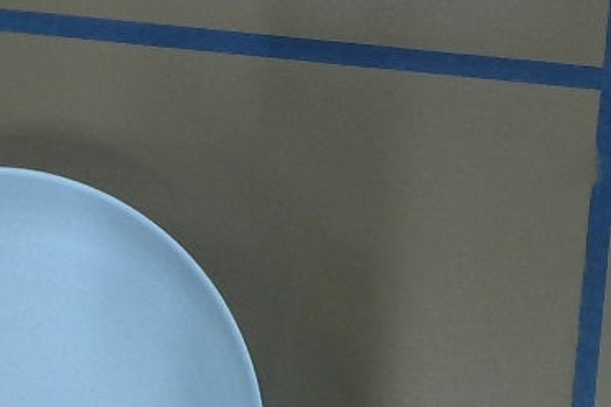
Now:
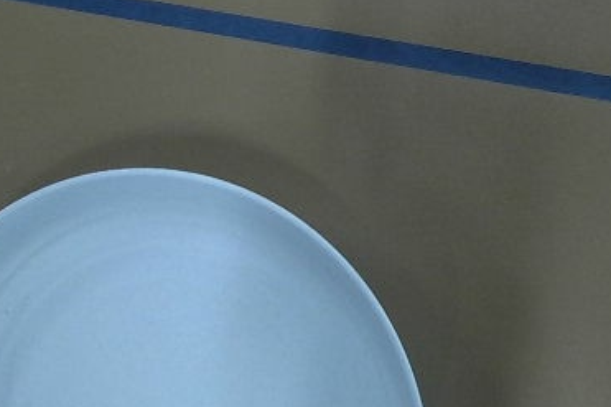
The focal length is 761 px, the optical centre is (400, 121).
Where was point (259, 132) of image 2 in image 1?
[91, 127]
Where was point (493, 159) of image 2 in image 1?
[314, 133]
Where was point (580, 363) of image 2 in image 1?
[406, 314]
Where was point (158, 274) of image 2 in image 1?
[1, 271]
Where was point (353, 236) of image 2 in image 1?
[188, 217]
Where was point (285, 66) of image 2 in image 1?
[112, 62]
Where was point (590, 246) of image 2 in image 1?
[407, 206]
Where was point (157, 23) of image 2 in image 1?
out of view
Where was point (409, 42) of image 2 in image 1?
[228, 30]
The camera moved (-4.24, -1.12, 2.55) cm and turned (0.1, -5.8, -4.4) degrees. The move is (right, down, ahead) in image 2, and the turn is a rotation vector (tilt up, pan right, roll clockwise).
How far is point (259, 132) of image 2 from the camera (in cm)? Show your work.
In image 1: (91, 127)
Lens distortion: small
With the camera's turn undone = (91, 127) rotated by (-0.1, 5.8, 4.4) degrees = (178, 108)
Disparity in x = 178 - 259 = -81 px
Pixels from centre = 178 - 400 = -222 px
Depth = (focal length * move right - pixels from centre * move ahead) / disparity = (761 * (-4.24) - (-222) * 2.55) / (-81) = (-3226.64 - (-566.1)) / (-81) = -2660.54 / (-81) = 32.8 cm
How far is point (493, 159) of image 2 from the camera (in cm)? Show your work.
In image 1: (314, 133)
Lens distortion: small
With the camera's turn undone = (314, 133) rotated by (-0.1, 5.8, 4.4) degrees = (391, 131)
Disparity in x = 391 - 493 = -102 px
Pixels from centre = 391 - 400 = -9 px
Depth = (focal length * move right - pixels from centre * move ahead) / disparity = (761 * (-4.24) - (-9) * 2.55) / (-102) = (-3226.64 - (-22.95)) / (-102) = -3203.69 / (-102) = 31.4 cm
